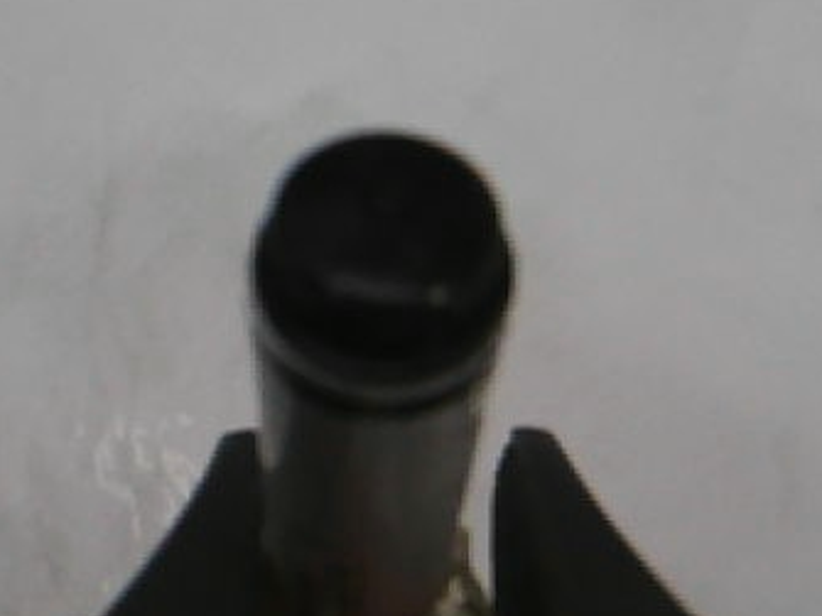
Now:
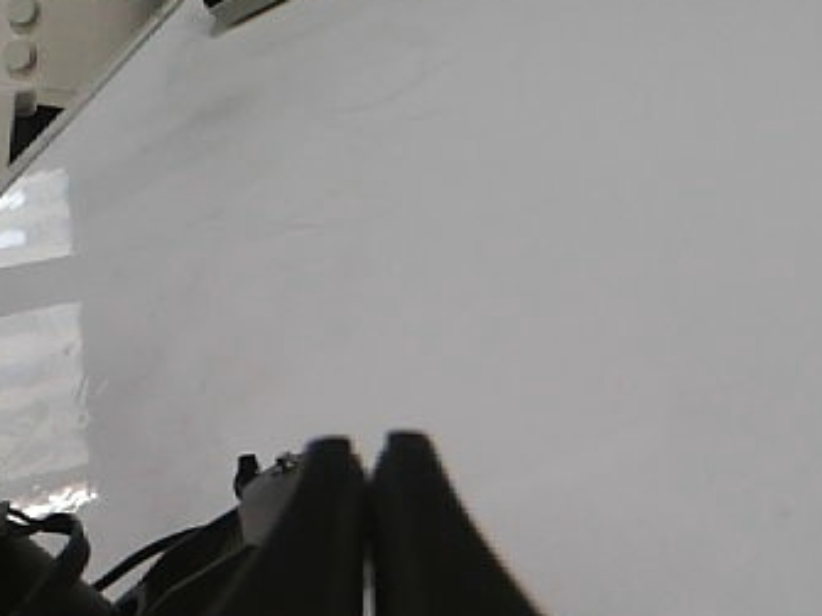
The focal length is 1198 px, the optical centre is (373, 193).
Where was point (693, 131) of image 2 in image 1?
out of view
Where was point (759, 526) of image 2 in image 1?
out of view
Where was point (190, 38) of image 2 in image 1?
out of view
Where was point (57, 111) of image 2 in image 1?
out of view
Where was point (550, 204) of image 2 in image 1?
out of view
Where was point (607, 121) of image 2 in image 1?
out of view
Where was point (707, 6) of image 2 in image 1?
out of view
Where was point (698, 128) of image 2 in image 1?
out of view
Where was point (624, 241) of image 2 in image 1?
out of view
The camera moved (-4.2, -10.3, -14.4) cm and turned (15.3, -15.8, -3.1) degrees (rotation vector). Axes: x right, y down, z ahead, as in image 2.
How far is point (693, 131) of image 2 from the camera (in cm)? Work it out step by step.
Match in image 1: out of view, so can't triangulate
Depth by eye ≈ 50.3 cm
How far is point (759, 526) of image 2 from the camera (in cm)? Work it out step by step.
Match in image 1: out of view, so can't triangulate
Depth by eye ≈ 38.0 cm
